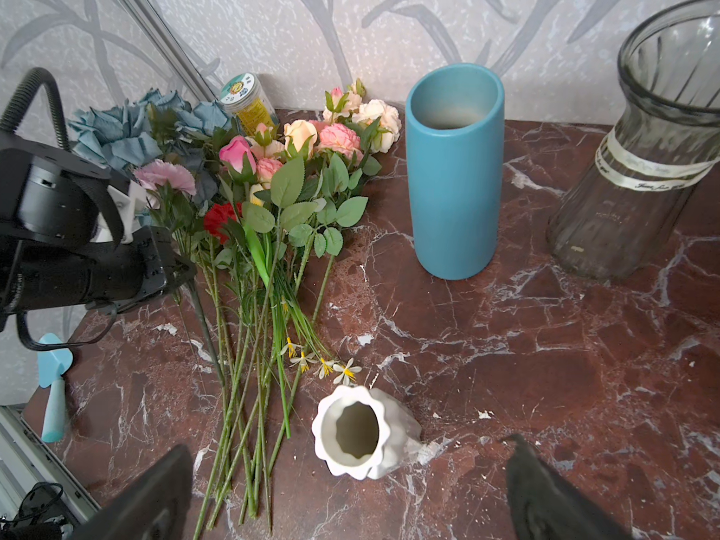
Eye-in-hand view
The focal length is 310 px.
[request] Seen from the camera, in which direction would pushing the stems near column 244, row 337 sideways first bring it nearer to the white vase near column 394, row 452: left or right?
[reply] Right.
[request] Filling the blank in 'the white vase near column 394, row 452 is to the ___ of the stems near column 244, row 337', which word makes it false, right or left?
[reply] Left.
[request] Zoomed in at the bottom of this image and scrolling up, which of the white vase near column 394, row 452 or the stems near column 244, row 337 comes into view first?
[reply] The white vase.
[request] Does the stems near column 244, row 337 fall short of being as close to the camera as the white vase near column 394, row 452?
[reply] Yes.
